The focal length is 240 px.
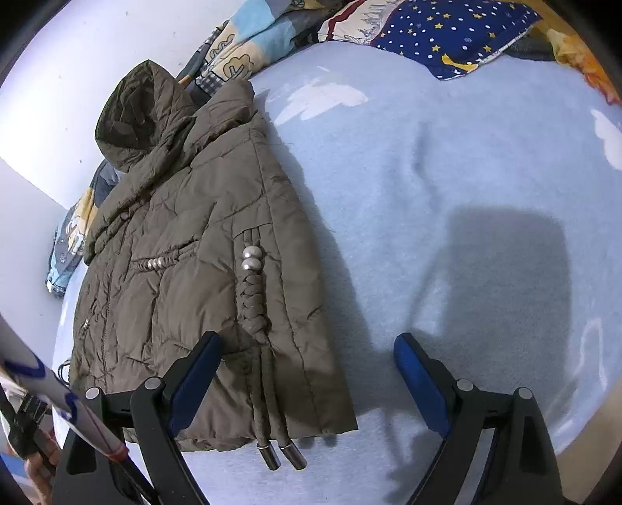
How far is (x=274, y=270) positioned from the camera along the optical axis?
0.436 ft

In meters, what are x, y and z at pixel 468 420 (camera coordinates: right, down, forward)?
(0.049, 0.046, 0.048)

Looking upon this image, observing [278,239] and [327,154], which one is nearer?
[278,239]

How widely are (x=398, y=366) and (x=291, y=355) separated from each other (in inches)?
2.03

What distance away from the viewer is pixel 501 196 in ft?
0.370

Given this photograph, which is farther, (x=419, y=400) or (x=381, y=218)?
(x=381, y=218)

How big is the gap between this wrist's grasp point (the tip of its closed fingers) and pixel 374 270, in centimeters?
5.1

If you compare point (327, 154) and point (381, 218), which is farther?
point (327, 154)

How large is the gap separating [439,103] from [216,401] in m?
0.306

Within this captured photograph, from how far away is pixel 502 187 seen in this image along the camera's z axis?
114 mm

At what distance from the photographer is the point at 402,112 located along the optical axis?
183mm

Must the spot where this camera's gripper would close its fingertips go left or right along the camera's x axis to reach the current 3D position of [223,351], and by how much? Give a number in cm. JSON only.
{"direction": "left", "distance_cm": 4.6}

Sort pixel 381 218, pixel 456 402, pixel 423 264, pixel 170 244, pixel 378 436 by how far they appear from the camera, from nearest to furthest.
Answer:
pixel 456 402, pixel 378 436, pixel 423 264, pixel 381 218, pixel 170 244

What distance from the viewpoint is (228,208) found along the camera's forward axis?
16.9cm

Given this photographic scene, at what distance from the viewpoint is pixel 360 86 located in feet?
0.779

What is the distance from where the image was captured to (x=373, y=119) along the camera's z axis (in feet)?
0.637

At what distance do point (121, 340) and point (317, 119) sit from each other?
31.3 cm

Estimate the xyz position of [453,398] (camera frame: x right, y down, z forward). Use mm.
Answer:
(49, 44, 60)

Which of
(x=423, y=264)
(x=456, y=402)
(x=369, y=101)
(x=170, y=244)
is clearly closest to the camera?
(x=456, y=402)

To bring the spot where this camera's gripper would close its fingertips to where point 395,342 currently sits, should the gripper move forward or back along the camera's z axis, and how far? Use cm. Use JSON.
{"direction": "back", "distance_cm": 2.2}

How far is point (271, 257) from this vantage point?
137 millimetres

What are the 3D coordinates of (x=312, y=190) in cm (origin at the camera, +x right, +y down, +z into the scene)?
(0.5, -6.0, 18.1)

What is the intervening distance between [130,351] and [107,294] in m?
0.139

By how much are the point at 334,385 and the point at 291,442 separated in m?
0.037

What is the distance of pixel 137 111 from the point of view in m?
0.393

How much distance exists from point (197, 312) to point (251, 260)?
1.95 inches

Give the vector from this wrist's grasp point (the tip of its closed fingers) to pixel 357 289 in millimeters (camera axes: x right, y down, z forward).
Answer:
(28, -23, 4)
